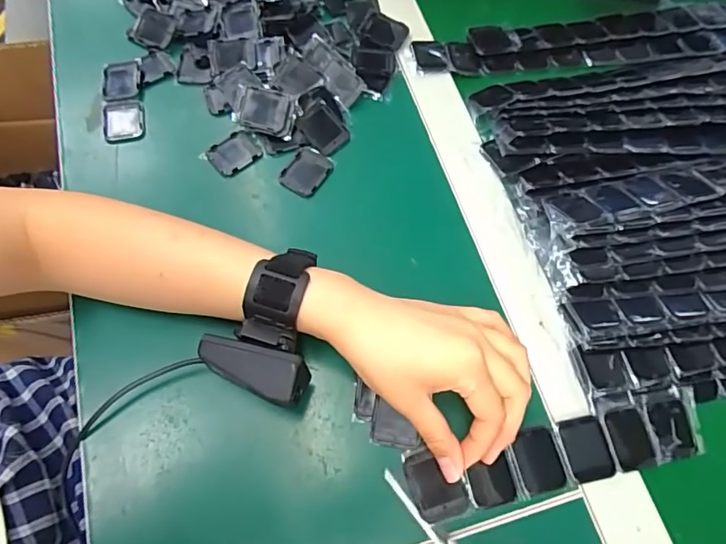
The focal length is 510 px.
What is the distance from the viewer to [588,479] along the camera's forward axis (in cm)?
32.5

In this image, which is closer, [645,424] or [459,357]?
[459,357]

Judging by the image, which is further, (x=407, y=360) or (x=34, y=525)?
(x=34, y=525)

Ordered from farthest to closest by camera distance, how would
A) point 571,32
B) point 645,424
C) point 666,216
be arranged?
point 571,32, point 666,216, point 645,424

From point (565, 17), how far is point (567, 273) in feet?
0.958

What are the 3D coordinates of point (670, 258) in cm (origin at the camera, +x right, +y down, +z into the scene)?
(22.4, -1.0, 37.2)

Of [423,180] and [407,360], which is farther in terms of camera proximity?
[423,180]

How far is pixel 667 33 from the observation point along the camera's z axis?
0.497 metres

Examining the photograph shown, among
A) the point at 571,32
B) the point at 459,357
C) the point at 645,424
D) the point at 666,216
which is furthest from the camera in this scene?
the point at 571,32

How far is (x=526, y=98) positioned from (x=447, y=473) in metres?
0.311

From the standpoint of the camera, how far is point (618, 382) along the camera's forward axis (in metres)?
0.347

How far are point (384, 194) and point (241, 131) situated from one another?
0.435 ft

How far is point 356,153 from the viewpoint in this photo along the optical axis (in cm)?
42.6

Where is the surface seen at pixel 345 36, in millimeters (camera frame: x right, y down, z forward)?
(-17, -218, 470)

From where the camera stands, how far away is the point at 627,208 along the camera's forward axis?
384 millimetres

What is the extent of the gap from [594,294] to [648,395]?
7.6 cm

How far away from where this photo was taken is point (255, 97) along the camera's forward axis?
424 mm

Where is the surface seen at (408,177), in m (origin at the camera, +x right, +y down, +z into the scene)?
(0.037, -0.077, 0.416)

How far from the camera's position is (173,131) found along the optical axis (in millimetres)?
434

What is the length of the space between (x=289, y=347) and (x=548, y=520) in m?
0.224

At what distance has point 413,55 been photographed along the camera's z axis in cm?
47.2

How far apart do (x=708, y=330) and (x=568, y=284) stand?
103mm

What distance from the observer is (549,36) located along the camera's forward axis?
1.602 ft
